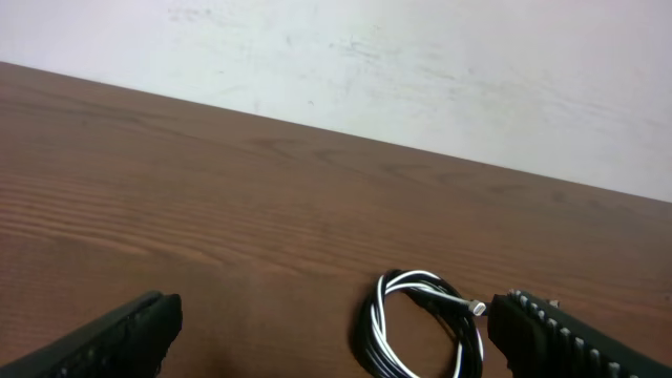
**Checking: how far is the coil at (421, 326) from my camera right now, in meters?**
0.297

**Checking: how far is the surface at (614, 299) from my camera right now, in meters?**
0.403

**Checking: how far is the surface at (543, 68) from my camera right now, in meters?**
0.564

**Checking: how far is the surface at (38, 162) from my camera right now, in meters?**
0.349

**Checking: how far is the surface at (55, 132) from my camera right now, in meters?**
0.397

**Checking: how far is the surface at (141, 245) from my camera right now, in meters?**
0.296

